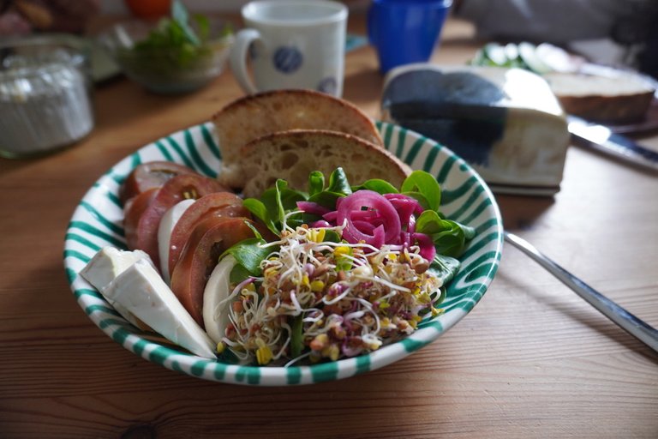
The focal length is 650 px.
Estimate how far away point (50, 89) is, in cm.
46.2
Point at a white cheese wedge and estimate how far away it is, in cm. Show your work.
Pixel: (158, 307)
Endpoints: (120, 273), (214, 357)
Size in pixels = √((214 - 120)² + (357 - 273)²) = 126 px
Actual size ≈ 5.4 cm
Depth = focal length × actual size / size in pixels = 650 × 5.4 / 126 = 27.9 cm
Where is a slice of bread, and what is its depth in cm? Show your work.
Pixel: (315, 157)
Endpoints: (240, 159), (409, 169)
Size in pixels = √((409 - 240)² + (169 - 159)²) = 169 px
Actual size ≈ 9.6 cm
Depth = focal length × actual size / size in pixels = 650 × 9.6 / 169 = 36.9 cm
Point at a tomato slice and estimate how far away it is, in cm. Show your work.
Pixel: (205, 259)
Endpoints: (181, 303), (228, 218)
Size in pixels = √((228 - 181)² + (303 - 218)²) = 97 px
Actual size ≈ 4.6 cm
Depth = focal length × actual size / size in pixels = 650 × 4.6 / 97 = 30.8 cm
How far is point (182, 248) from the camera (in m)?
0.32
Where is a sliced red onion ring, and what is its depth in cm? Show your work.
Pixel: (382, 216)
Endpoints: (340, 205), (399, 232)
Size in pixels = √((399 - 340)² + (232 - 205)²) = 65 px
Actual size ≈ 3.1 cm
Depth = focal length × actual size / size in pixels = 650 × 3.1 / 65 = 31.0 cm
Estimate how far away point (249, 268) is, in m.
0.30
